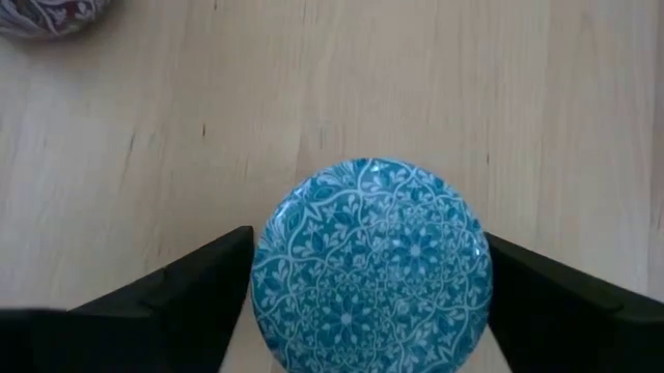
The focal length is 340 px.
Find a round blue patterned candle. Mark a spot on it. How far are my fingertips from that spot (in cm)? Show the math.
Where the fingertips would meet: pixel (363, 241), depth ≈ 10.9 cm
Round blue patterned candle: pixel (371, 270), depth ≈ 7.9 cm
Ahead = object depth − fingertip depth = 7.9 − 10.9 = -3.0 cm
Right of the fingertips ≈ -0.1 cm
Down from the fingertips ≈ 0.2 cm
Distance = √(ahead² + right² + down²) = √((-3.0)² + (-0.1)² + 0.2²) = 3.0 cm
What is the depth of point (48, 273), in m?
0.111
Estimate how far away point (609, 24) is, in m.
0.136
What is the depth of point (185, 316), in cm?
6.6
